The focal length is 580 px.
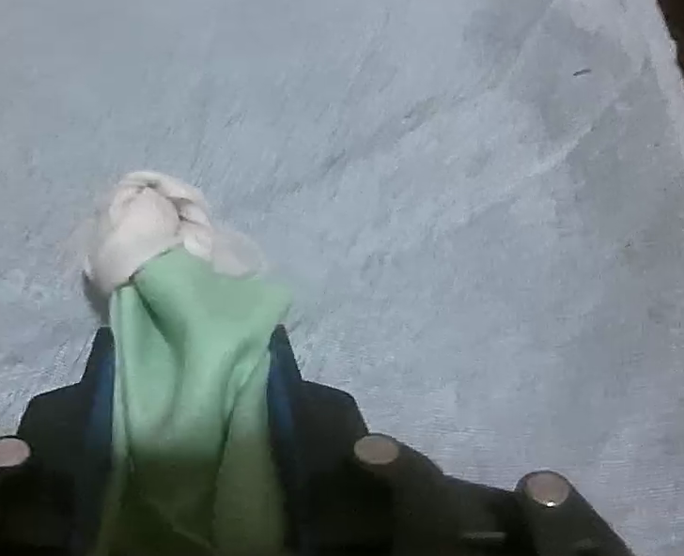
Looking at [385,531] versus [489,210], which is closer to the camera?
[385,531]

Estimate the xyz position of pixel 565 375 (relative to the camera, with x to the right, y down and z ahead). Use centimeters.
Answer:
(6.0, 2.7, 14.5)

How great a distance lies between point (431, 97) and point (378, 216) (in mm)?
65

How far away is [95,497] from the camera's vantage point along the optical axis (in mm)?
77

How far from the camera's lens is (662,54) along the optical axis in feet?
0.661

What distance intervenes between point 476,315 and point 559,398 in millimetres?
34

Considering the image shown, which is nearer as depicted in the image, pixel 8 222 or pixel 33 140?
pixel 8 222

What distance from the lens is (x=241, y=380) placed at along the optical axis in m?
0.109

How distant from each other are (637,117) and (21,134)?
228 millimetres

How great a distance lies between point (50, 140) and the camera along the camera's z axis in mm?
187

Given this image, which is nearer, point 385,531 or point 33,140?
point 385,531

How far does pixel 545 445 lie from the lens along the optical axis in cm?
13.4

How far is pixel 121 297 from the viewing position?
0.117 metres

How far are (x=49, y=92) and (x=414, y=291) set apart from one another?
165 mm

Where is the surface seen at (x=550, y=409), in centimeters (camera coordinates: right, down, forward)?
(5.5, 3.4, 14.0)

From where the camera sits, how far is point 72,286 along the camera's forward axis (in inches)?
5.99

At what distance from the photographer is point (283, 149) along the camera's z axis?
191mm

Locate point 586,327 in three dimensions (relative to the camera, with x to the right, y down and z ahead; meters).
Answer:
(0.069, 0.015, 0.151)

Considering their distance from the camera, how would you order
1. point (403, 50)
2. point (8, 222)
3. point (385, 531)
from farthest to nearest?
1. point (403, 50)
2. point (8, 222)
3. point (385, 531)

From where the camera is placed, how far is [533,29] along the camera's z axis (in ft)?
0.754

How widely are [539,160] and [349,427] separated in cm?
13.5

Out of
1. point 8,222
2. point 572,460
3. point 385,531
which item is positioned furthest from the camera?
point 8,222

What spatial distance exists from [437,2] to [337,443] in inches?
9.03
